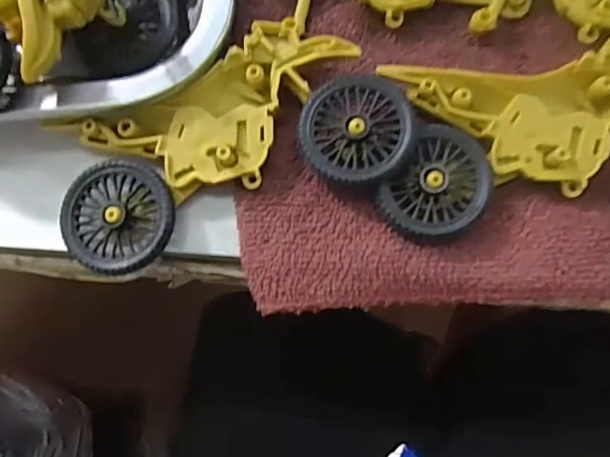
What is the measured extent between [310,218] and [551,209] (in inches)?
3.17

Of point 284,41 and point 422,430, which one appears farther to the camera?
point 422,430

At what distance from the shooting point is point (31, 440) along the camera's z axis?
1.030 feet

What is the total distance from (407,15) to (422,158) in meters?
0.059

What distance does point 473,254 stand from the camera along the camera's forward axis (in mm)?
176

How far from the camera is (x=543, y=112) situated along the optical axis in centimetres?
18.0

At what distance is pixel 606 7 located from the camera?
190 millimetres

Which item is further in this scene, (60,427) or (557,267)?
(60,427)

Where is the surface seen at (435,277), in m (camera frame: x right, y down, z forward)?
(0.043, 0.016, 0.177)

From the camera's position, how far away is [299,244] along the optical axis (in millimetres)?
178

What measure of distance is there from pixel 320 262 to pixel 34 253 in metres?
0.103

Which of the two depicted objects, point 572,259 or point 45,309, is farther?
point 45,309

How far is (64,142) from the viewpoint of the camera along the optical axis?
7.38 inches

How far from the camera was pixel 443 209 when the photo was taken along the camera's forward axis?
0.572 feet

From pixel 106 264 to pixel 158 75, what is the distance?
65mm

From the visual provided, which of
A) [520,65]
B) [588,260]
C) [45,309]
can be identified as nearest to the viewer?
[588,260]

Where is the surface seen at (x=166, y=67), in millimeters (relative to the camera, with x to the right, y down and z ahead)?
(-47, -54, 179)

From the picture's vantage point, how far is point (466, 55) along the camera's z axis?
19.6 centimetres

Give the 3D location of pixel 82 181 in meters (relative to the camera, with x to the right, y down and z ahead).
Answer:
(-0.075, -0.016, 0.180)

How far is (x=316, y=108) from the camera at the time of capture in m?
0.179

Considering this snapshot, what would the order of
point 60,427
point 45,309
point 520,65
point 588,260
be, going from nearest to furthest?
point 588,260
point 520,65
point 60,427
point 45,309

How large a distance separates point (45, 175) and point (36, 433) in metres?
0.205

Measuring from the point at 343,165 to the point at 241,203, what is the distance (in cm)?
3.7
